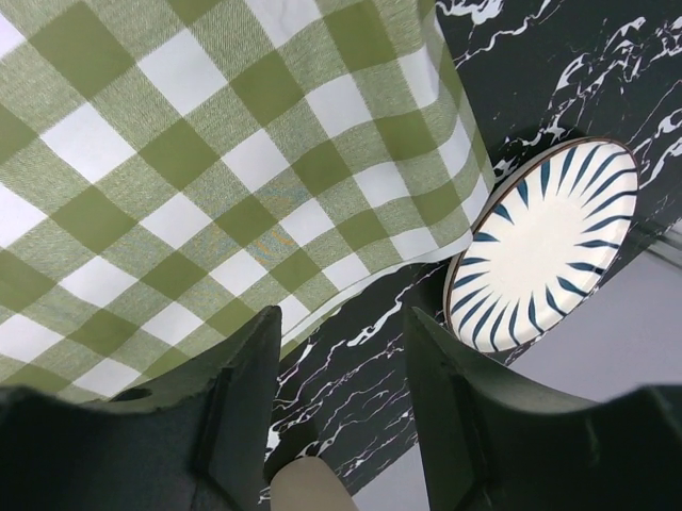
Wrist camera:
Pixel (355, 227) is at a depth of twenty-five centimetres.
Taking depth into account, pixel (658, 106) and pixel (355, 227) are twenty-eight centimetres apart.
The distance between the lens and pixel (622, 234) is thirty-eight centimetres.
